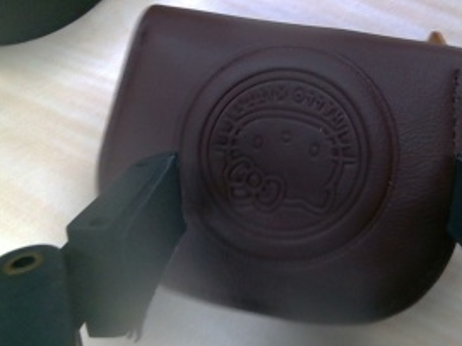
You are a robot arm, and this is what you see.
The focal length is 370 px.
Could you tell me the width of the embossed round stamp at pixel (288, 170) (mm)? Leave out the unit.

61

Please report the distance between the lens and the embossed round stamp at pixel (288, 170). [mm] Leave out the unit.

108

Between the embossed round stamp at pixel (288, 170) and the brown leather pouch at pixel (308, 115), how far is it (mm)? Leave out the unit.

17

